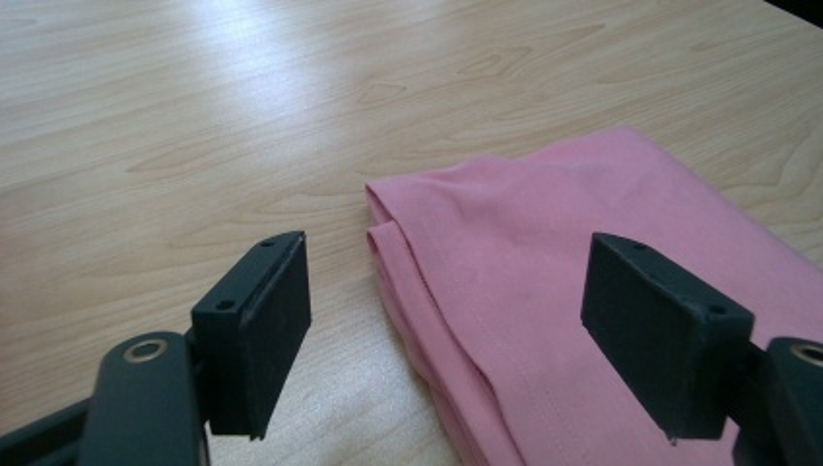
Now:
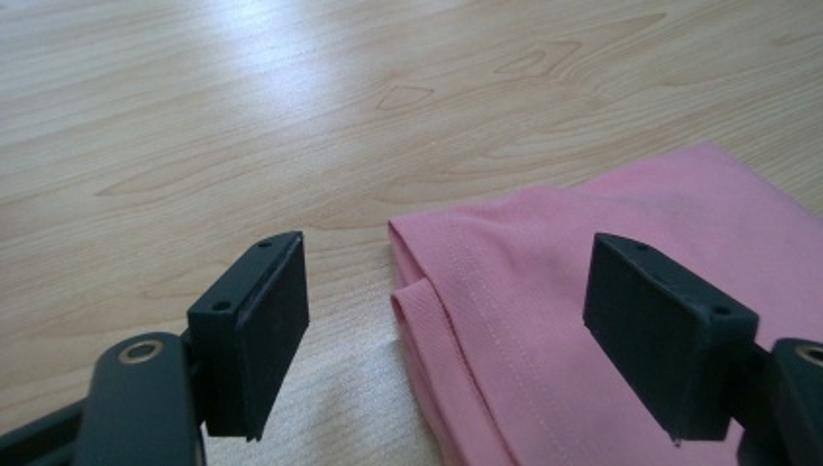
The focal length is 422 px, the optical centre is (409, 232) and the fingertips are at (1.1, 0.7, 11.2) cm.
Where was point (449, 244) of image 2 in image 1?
[413, 199]
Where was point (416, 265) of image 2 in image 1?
[388, 216]
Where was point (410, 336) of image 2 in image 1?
[384, 269]
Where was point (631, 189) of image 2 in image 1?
[562, 160]
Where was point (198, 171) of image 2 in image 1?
[210, 152]
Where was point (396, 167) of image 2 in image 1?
[374, 148]
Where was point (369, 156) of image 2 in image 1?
[351, 139]
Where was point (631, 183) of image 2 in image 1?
[562, 155]
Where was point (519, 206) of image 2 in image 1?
[469, 170]
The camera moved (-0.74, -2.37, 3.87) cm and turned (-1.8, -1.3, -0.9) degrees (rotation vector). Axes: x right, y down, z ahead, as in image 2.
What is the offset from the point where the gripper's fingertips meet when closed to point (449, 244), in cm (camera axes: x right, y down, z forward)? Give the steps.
Match in image 1: (413, 199)
Lens distortion: small
With the camera's turn undone = (413, 199) rotated by (1.8, 1.3, 0.9) degrees = (423, 186)
Shift in y = 186 − 244 = -58 px
Pixels from centre = 186 − 232 = -46 px
Depth = (focal length × move down − pixels from centre × move ahead) / shift = (422 × (-2.37) − (-46) × 3.87) / (-58) = (-1000.14 − (-178.02)) / (-58) = -822.12 / (-58) = 14.2 cm
Right of the camera = (x − centre x) × depth / focal length = (449 − 409) × 14.2 / 422 = 1.3 cm
Down from the camera = (y − centre y) × depth / focal length = (244 − 232) × 14.2 / 422 = 0.4 cm
Offset = (right, down, depth) − fingertips = (1.3, 0.4, 14.2) − (1.1, 0.7, 11.2) = (0.2, -0.3, 3.0) cm
If I closed now, would that point be between the fingertips? no
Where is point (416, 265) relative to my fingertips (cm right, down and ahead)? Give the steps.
Match in image 1: (388, 216)
Lens distortion: small
With the camera's turn undone = (388, 216) rotated by (1.8, 1.3, 0.9) degrees = (398, 202)
Shift in y = 202 − 265 = -63 px
Pixels from centre = 202 − 232 = -30 px
Depth = (focal length × move down − pixels from centre × move ahead) / shift = (422 × (-2.37) − (-30) × 3.87) / (-63) = (-1000.14 − (-116.1)) / (-63) = -884.04 / (-63) = 14.0 cm
Right of the camera = (x − centre x) × depth / focal length = (416 − 409) × 14.0 / 422 = 0.2 cm
Down from the camera = (y − centre y) × depth / focal length = (265 − 232) × 14.0 / 422 = 1.1 cm
Offset = (right, down, depth) − fingertips = (0.2, 1.1, 14.0) − (1.1, 0.7, 11.2) = (-0.9, 0.4, 2.8) cm
If I closed now, would that point be between the fingertips? no
